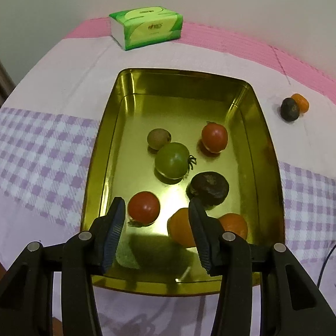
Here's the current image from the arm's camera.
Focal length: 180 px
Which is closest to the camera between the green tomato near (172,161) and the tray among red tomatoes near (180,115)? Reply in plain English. In this photo, of the green tomato near (172,161) and the tray among red tomatoes near (180,115), the one closer to the camera is the green tomato.
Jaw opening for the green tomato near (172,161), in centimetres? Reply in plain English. A grasp on the green tomato near (172,161) requires a jaw opening of about 3.3 cm.
